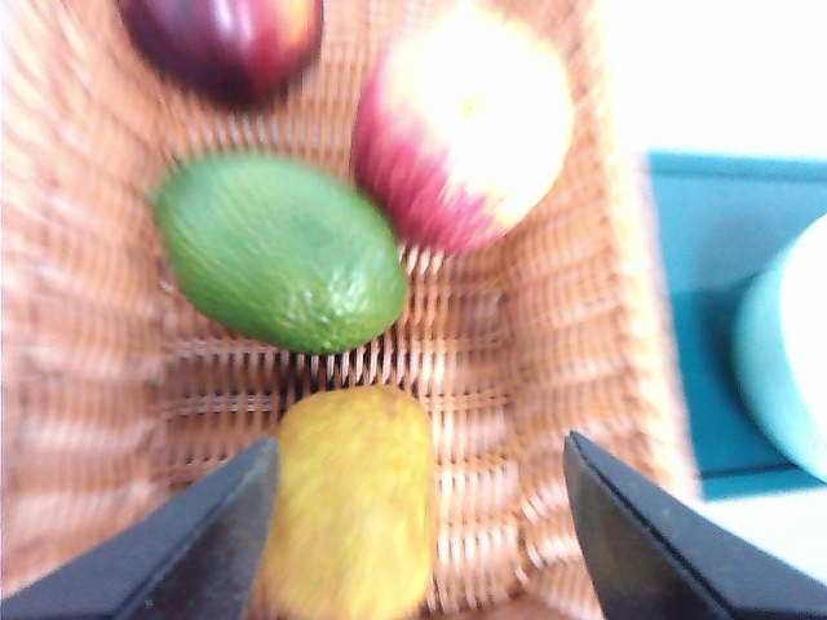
how wide would u say the green fruit is
Reply in plain English.
Probably around 0.058 metres.
The green fruit — how long is it? Reply in plain English.
I make the green fruit about 0.085 metres.
Estimate the distance between the camera and the small brown oval fruit. Reply in plain English.
Maybe 0.163 metres.
